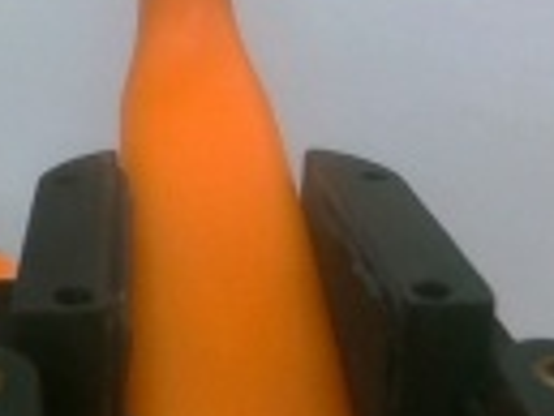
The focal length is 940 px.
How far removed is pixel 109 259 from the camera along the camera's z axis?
0.085m

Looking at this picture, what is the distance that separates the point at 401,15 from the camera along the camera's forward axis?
330 mm

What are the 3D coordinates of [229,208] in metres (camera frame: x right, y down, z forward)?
(-0.006, 0.000, 0.106)

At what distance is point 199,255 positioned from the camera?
9.7cm

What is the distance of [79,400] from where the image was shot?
77mm

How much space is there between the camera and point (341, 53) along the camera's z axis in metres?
0.308

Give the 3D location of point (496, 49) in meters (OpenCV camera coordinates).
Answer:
(0.070, -0.052, 0.319)

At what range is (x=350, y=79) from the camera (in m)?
0.296

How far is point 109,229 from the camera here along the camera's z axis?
0.091 m

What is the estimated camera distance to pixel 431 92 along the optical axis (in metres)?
0.296

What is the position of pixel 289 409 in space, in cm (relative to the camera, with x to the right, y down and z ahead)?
(0.1, 1.8, 8.5)

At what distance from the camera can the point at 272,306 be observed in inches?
3.66
